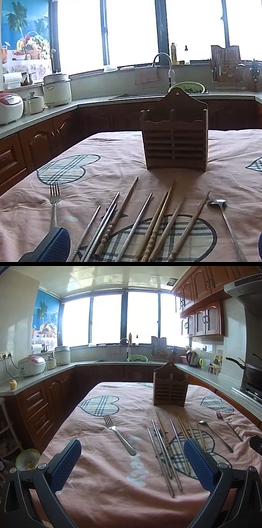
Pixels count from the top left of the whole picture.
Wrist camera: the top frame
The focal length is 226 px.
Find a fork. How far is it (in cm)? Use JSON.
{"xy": [54, 202], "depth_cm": 41.8}
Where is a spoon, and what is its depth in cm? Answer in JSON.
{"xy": [232, 237], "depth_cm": 29.0}
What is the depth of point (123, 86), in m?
2.413
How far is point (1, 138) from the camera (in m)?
1.071
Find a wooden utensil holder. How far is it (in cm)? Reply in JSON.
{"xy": [175, 137], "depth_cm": 51.0}
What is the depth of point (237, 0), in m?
2.059
